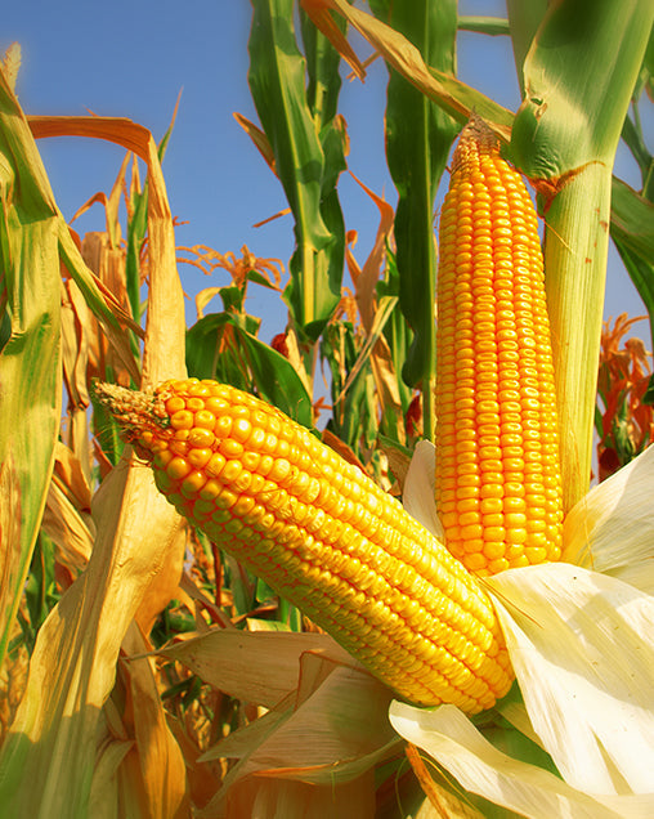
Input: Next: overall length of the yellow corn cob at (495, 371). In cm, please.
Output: A ruler laid along the yellow corn cob at (495, 371) would read about 18.5 cm.
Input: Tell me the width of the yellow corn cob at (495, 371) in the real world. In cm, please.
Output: The real width of the yellow corn cob at (495, 371) is roughly 4.7 cm.
